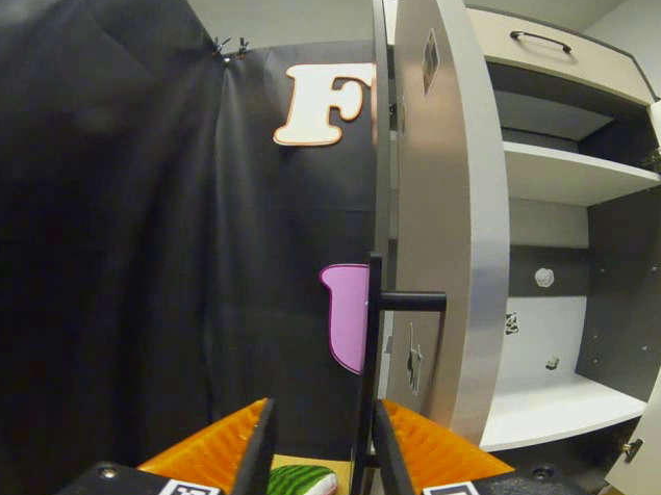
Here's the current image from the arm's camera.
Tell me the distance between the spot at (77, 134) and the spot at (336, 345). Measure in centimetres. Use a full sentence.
The spot at (336, 345) lies at a distance from the spot at (77, 134) of about 71.8 centimeters.

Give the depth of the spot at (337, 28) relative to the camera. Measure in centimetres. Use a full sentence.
The distance between the camera and the spot at (337, 28) comes out to 91.5 centimeters.

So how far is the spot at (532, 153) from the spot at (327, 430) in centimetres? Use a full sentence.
The spot at (532, 153) and the spot at (327, 430) sit about 86.1 centimeters from each other.

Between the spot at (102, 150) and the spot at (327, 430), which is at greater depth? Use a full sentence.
Measured from the camera, the farther of the spot at (102, 150) and the spot at (327, 430) is the spot at (327, 430).

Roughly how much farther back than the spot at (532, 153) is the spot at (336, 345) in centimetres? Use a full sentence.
The spot at (336, 345) is farther from the camera than the spot at (532, 153) by 38.8 centimeters.

